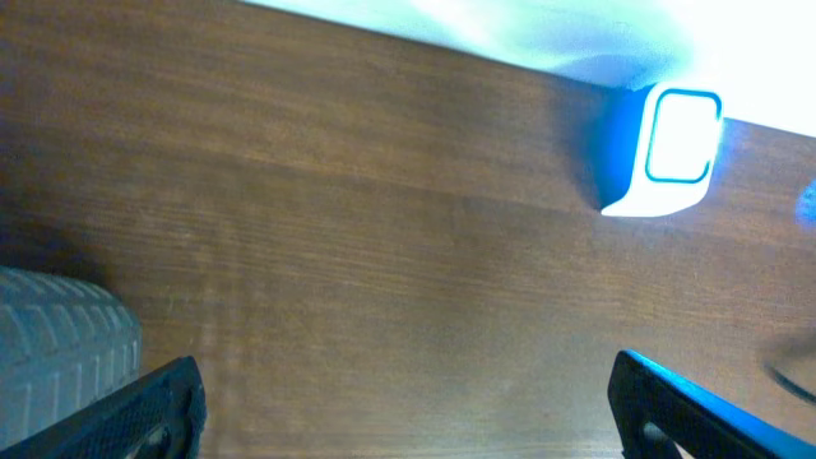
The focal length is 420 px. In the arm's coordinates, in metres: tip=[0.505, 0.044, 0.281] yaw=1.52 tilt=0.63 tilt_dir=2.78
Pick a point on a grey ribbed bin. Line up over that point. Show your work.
Grey ribbed bin: pixel (69, 329)
Where the gripper would land: (336, 309)
Gap right in the image ≈ -0.156 m
Gap up in the image ≈ -0.005 m
Image right, in the arm's axes = (cos(yaw), sin(yaw)) = (cos(1.52), sin(1.52)) = (0.051, 0.999)
Image up, in the arm's axes = (-sin(yaw), cos(yaw)) = (-0.999, 0.051)
Move = gap right * image right + gap up * image up = -0.156 * (0.051, 0.999) + (-0.005) * (-0.999, 0.051) = (-0.003, -0.156) m
Target = tip + move = (0.505, 0.044) + (-0.003, -0.156) = (0.502, -0.112) m
Distance to move = sqrt((-0.003)^2 + (-0.156)^2) = 0.156 m
Lined up already (within 0.02 m)? 0.156 >= 0.02, so no
